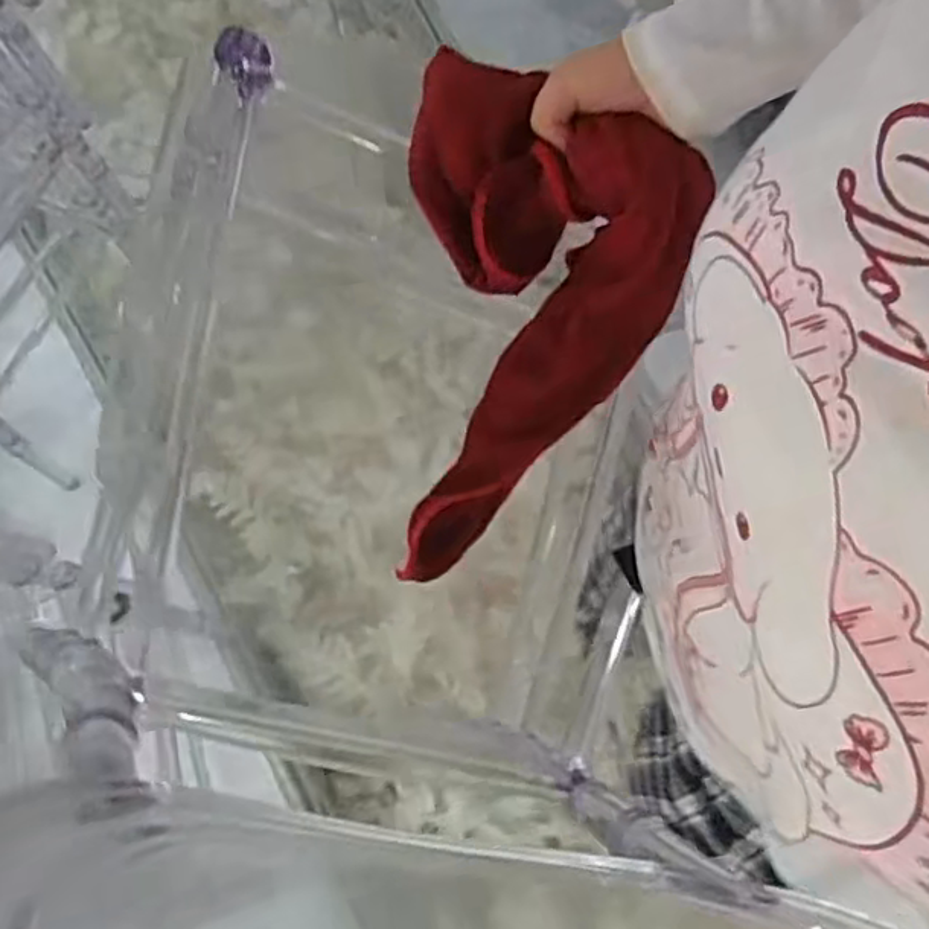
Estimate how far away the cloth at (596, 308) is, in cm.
47.1
